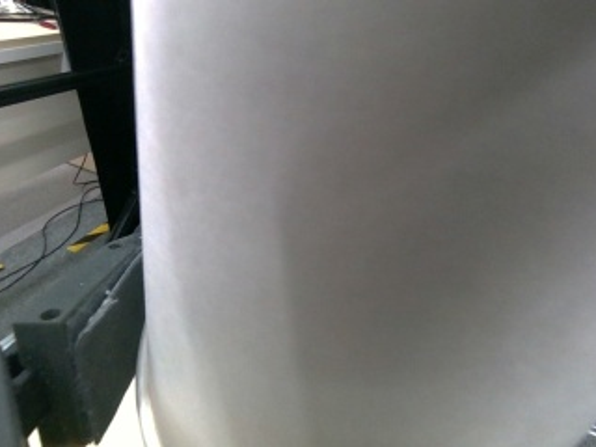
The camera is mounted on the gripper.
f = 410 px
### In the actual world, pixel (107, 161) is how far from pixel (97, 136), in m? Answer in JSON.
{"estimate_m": 0.10}

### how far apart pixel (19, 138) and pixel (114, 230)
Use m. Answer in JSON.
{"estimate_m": 0.46}

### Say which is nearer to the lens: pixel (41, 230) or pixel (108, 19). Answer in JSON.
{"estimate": "pixel (108, 19)"}

